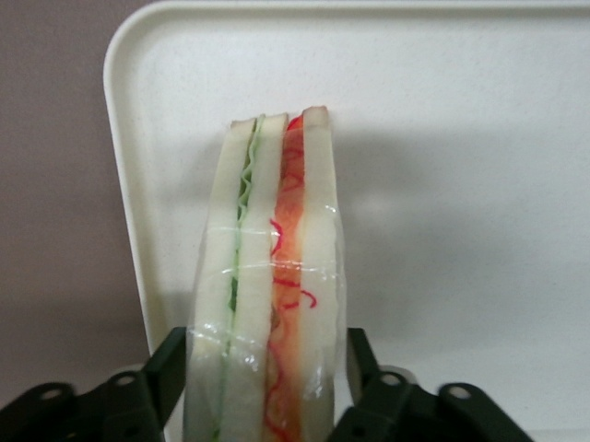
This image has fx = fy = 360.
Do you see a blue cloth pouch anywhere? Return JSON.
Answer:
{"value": false}
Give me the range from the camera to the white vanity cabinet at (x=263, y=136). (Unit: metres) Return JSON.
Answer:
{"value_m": null}
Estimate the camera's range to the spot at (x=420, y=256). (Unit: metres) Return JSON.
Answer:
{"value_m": 0.19}
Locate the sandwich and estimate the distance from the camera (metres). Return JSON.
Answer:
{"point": [272, 266], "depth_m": 0.12}
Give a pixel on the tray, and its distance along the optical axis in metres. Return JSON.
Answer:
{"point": [460, 138], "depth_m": 0.18}
